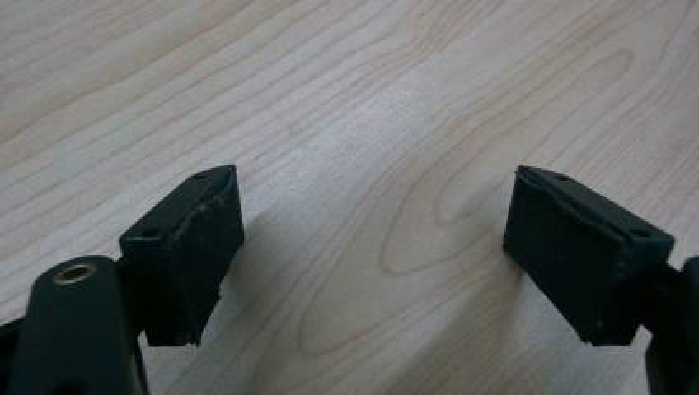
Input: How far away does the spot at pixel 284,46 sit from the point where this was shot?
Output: Approx. 13.3 cm.
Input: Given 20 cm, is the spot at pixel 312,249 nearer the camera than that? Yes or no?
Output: Yes.
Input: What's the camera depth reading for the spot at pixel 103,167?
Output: Approx. 11.1 cm.
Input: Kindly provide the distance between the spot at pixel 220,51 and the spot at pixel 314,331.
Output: Approx. 10.4 cm.
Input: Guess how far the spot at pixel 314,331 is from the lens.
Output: Approx. 9.1 cm.
